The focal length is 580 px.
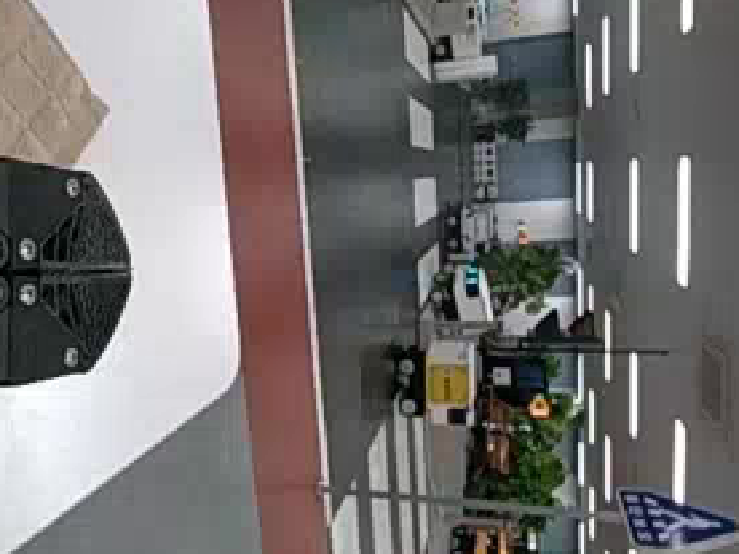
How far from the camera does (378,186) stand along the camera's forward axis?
16.471 feet

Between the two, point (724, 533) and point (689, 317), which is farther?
point (689, 317)

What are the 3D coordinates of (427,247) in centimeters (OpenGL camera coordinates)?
(71.9, 37.8, -749.6)

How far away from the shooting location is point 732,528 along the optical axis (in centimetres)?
267.3

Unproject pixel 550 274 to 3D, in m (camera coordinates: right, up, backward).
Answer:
(2.840, 0.047, -9.441)

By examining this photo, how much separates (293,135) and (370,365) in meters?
2.13

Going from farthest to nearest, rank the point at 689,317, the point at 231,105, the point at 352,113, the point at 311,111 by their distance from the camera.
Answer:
the point at 689,317
the point at 352,113
the point at 311,111
the point at 231,105

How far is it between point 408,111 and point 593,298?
744.0 cm

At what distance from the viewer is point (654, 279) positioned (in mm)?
7271

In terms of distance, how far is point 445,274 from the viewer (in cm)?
837.9

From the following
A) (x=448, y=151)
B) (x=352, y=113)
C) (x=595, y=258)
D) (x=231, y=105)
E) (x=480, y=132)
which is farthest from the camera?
(x=480, y=132)

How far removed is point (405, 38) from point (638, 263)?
439.3cm

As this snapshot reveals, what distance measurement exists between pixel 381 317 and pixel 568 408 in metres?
9.69

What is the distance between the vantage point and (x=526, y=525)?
388.73 inches

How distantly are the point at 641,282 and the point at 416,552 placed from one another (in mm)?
4562

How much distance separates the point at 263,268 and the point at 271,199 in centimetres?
35.5

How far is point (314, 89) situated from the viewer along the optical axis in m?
3.45

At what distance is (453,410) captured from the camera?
208.00 inches

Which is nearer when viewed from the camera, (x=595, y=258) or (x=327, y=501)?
(x=327, y=501)

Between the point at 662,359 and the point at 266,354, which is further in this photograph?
the point at 662,359

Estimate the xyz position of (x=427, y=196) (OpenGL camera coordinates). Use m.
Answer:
(0.731, 1.042, -7.597)

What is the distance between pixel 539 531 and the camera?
33.020 ft

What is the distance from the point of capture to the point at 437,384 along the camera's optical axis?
527.3cm
